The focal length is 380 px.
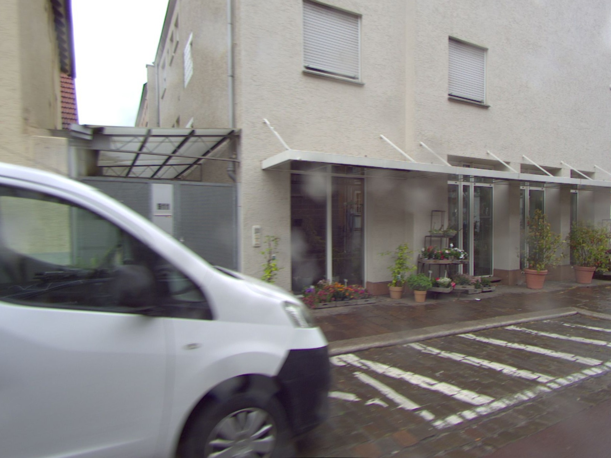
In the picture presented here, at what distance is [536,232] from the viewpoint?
8746 mm

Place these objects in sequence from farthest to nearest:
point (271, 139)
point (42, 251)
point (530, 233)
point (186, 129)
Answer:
point (530, 233)
point (271, 139)
point (186, 129)
point (42, 251)

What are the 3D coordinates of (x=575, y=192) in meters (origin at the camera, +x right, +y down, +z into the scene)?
(8.66, -1.13, 11.52)

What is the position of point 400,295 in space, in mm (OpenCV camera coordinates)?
(1921, 1297, 7446)

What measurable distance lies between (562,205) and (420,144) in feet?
18.5

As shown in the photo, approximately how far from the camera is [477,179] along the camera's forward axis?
9467mm

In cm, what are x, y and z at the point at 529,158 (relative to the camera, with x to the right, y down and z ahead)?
(580, -175, 935)

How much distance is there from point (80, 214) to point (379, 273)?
263 inches

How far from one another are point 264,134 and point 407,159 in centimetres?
258

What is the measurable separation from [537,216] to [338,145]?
5.48 meters

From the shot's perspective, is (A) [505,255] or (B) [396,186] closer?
(B) [396,186]

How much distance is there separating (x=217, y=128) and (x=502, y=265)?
767 cm

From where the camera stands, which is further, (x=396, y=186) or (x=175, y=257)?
(x=396, y=186)

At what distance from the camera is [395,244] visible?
797 cm

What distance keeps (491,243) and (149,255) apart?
9.68m

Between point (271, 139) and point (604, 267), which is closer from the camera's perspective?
point (271, 139)

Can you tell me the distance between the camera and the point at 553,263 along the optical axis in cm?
1046

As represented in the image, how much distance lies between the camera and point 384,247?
25.7 ft

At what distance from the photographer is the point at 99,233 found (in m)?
1.93

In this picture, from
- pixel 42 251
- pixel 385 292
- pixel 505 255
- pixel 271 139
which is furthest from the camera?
pixel 505 255

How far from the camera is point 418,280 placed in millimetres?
7245

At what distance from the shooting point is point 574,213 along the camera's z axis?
37.9 ft

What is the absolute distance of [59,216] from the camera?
183 centimetres
